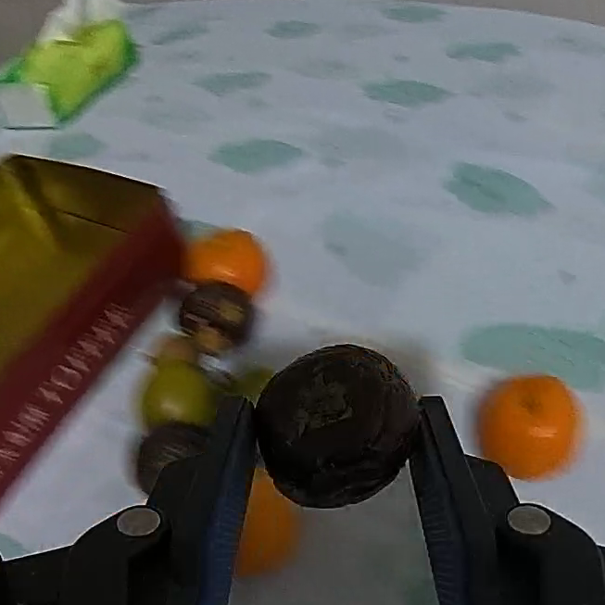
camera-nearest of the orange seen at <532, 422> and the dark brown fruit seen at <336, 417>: dark brown fruit
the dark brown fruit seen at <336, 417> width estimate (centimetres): 3.4
